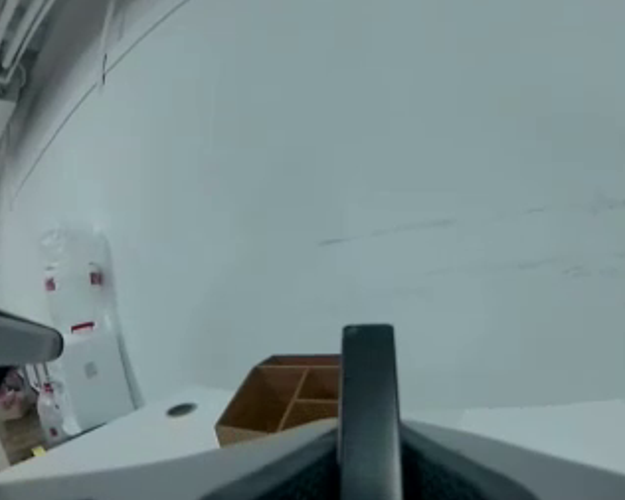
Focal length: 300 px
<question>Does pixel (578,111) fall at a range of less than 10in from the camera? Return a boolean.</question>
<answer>False</answer>
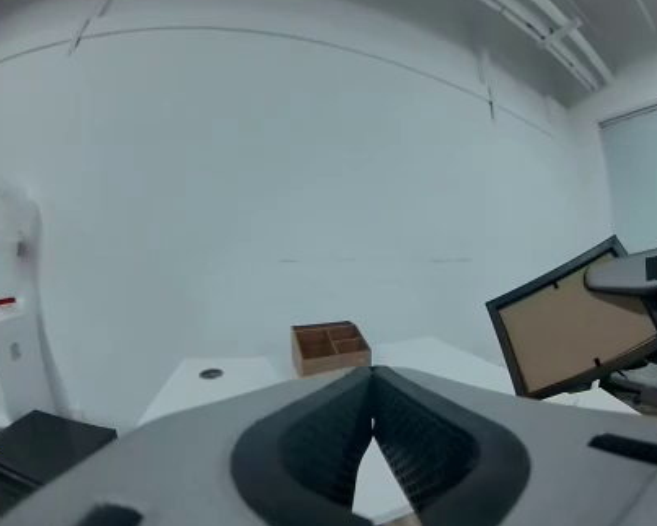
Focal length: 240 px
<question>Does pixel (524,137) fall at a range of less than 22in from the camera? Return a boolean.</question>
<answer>False</answer>
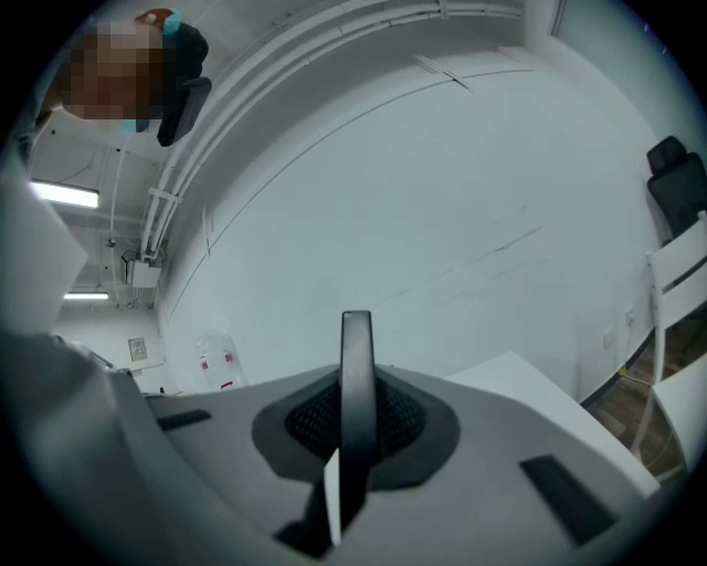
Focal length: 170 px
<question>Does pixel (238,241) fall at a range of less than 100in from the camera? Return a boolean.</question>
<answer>True</answer>
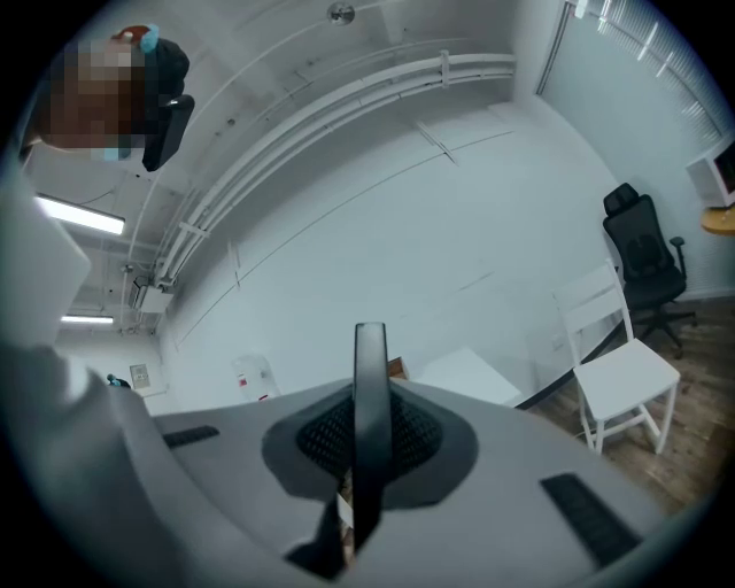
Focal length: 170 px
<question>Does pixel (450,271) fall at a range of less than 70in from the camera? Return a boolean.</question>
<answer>True</answer>
